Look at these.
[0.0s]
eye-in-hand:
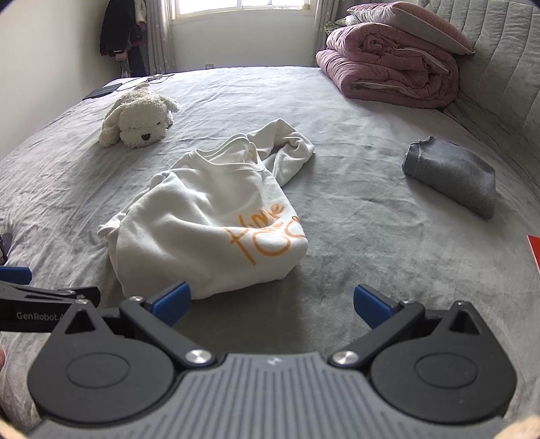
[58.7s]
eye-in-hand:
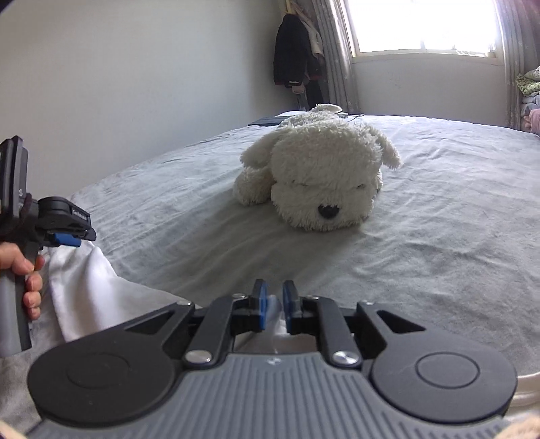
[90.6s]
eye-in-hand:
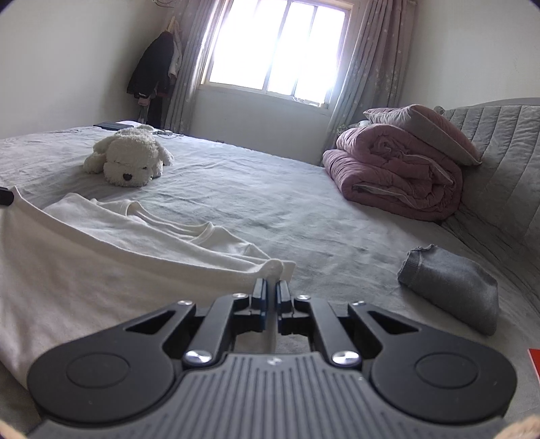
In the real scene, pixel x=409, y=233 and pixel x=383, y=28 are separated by 239.8 cm, point to point.
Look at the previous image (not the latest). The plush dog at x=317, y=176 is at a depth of 24.5 cm.
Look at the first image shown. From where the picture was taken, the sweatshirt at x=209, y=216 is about 27.2 cm away.
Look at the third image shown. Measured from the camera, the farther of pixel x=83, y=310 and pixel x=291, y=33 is pixel x=291, y=33.
